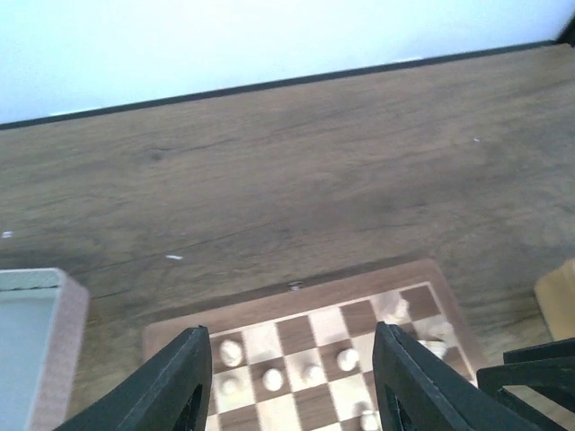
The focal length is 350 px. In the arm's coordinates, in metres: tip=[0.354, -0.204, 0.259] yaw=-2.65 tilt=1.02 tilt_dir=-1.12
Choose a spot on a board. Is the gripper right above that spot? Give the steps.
Board: pixel (298, 328)
Spot straight below the gripper: (276, 413)
Offset right in the image ≈ 0.018 m
Offset up in the image ≈ 0.068 m
Image right, in the arm's axes = (cos(yaw), sin(yaw)) = (cos(-2.65), sin(-2.65)) = (-0.882, -0.472)
Image up, in the arm's axes = (-sin(yaw), cos(yaw)) = (0.472, -0.882)
Move = offset right × image right + offset up × image up = 0.018 × (-0.882, -0.472) + 0.068 × (0.472, -0.882) = (0.016, -0.068) m
New position = tip + move = (0.354, -0.204) + (0.016, -0.068) = (0.370, -0.272) m
Length of the move = √(0.016² + (-0.068)²) = 0.070 m
Lined up (within 0.02 m)? 0.070 ≥ 0.02, so no
